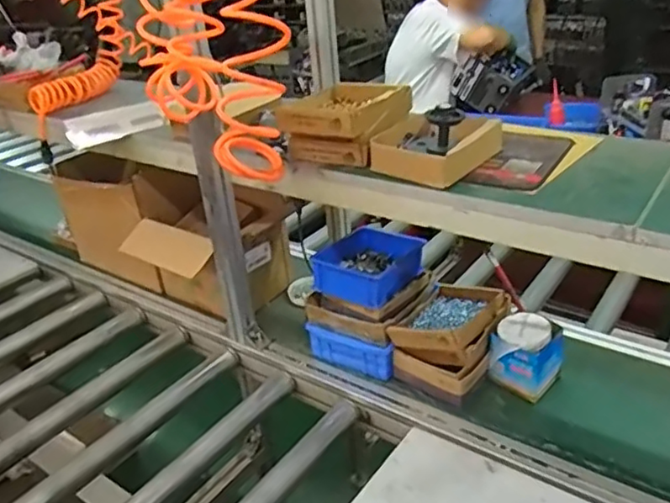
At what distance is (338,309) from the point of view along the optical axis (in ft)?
3.60

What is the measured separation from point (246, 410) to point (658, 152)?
30.79 inches

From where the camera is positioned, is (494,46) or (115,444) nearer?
(115,444)

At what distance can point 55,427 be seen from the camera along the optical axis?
1.11 meters

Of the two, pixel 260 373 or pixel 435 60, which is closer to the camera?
pixel 260 373

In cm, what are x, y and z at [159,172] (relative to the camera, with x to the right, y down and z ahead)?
(-38.0, -17.2, 132.0)

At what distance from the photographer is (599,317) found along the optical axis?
1.24 meters

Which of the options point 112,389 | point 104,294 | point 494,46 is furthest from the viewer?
point 494,46

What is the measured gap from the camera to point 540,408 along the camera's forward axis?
1.01 m

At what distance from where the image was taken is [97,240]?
1.53 metres

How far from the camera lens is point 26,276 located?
65.59 inches

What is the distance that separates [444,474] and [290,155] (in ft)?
1.78

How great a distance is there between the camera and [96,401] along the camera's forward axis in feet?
3.91

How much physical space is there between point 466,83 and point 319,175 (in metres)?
1.41

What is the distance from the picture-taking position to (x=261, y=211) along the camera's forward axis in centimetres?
135.4

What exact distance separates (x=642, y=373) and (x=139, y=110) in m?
1.13

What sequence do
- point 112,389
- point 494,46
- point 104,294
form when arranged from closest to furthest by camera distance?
point 112,389
point 104,294
point 494,46

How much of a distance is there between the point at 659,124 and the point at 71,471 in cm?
151.9

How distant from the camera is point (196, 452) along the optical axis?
1.02 metres

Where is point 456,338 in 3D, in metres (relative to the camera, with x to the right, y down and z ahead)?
(0.196, 0.140, 0.983)

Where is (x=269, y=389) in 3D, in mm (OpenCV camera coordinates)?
(-123, 259, 1143)

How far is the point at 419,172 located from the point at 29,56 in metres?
1.15
